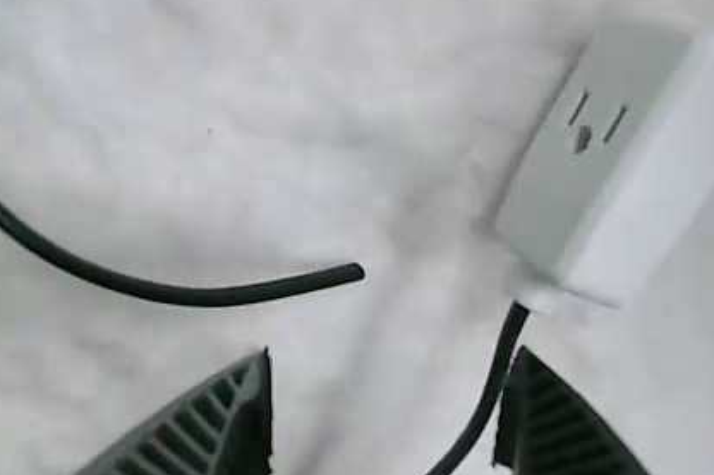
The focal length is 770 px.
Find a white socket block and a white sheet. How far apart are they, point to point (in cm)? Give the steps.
White socket block: pixel (635, 158), depth ≈ 13.9 cm
White sheet: pixel (199, 81), depth ≈ 15.2 cm
Difference across the image ≈ 8.2 cm
Depth difference = 15.2 - 13.9 = 1.3 cm
Distance = √(difference across the image² + depth difference²) = √(8.2² + 1.3²) = 8.3 cm
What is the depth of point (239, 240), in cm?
17.0
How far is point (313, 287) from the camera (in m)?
0.172
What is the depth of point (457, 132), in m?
0.161
